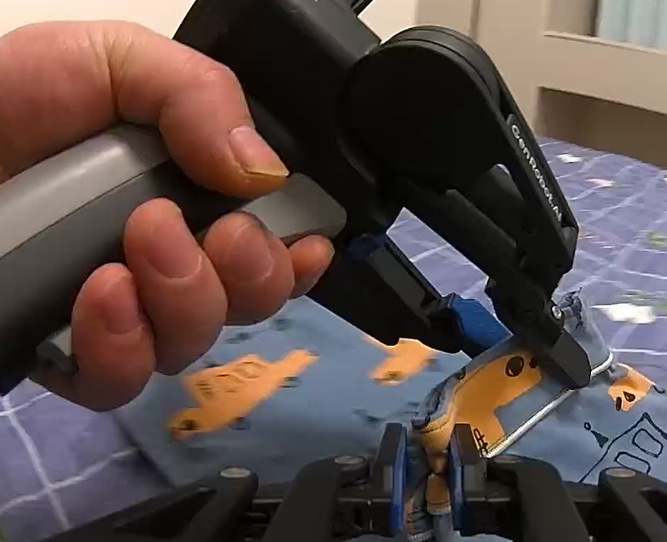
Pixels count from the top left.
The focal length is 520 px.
Input: Which sits further from the lens, pixel (471, 177) or pixel (504, 23)?
[A] pixel (504, 23)
[B] pixel (471, 177)
Output: A
Input: What distance separates pixel (141, 331) from the camera?
[A] 11.3 cm
[B] 6.7 cm
Output: A
Input: Estimate depth: pixel (473, 407).
[A] 18.8 cm
[B] 32.1 cm
Output: A
Input: Pixel (122, 287) closer than pixel (291, 417)?
[A] No
[B] Yes
Output: B
Input: Where along the depth axis is pixel (216, 124), counting from the camera?
[A] 11.7 cm
[B] 8.0 cm
[C] 17.1 cm
Output: A
